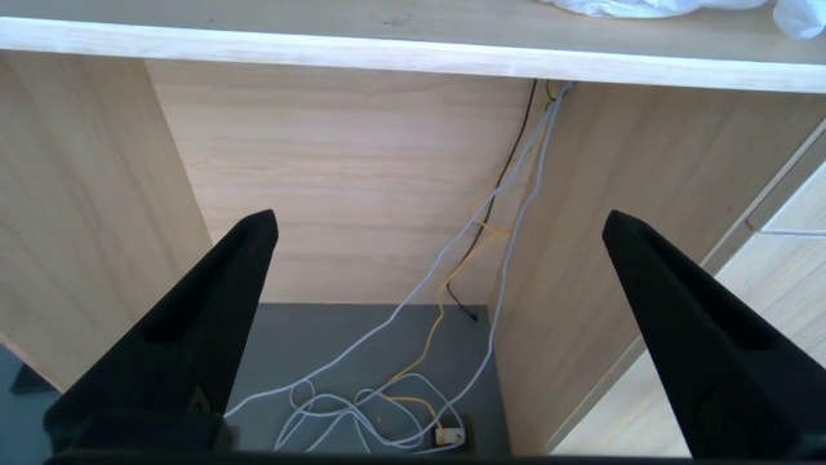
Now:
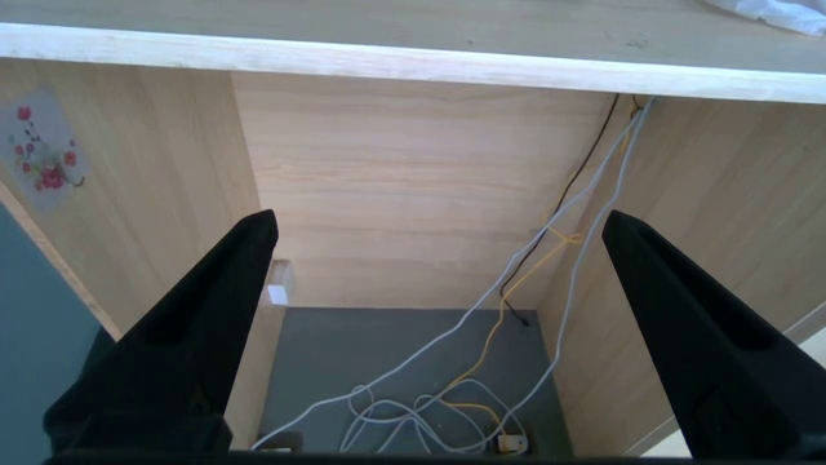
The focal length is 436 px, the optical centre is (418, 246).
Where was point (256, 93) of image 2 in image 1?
[175, 87]
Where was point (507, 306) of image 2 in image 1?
[455, 301]
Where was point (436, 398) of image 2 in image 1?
[377, 392]
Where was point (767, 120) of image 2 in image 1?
[644, 108]
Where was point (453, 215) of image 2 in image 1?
[388, 208]
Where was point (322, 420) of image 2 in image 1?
[261, 412]
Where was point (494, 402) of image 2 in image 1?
[435, 395]
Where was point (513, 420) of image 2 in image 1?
[451, 413]
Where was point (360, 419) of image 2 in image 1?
[299, 412]
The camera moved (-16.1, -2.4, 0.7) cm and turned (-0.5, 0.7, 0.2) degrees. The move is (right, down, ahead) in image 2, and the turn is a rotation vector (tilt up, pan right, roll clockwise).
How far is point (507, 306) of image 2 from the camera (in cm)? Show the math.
Same point in image 1: (455, 301)
Lens distortion: small
Without the rotation = (455, 301) rotated by (0.5, -0.7, -0.2) degrees = (450, 297)
Disparity in x = 450 - 507 = -57 px
Pixels from centre = 450 - 418 = 32 px
Depth = (focal length * move right - pixels from centre * move ahead) / disparity = (436 * (-16.1) - 32 * 0.7) / (-57) = (-7019.6 - 22.4) / (-57) = -7042 / (-57) = 123.5 cm
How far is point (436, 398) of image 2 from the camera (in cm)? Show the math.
Same point in image 1: (377, 392)
Lens distortion: small
Without the rotation = (377, 392) rotated by (0.5, -0.7, -0.2) degrees = (372, 388)
Disparity in x = 372 - 436 = -64 px
Pixels from centre = 372 - 418 = -46 px
Depth = (focal length * move right - pixels from centre * move ahead) / disparity = (436 * (-16.1) - (-46) * 0.7) / (-64) = (-7019.6 - (-32.2)) / (-64) = -6987.4 / (-64) = 109.2 cm
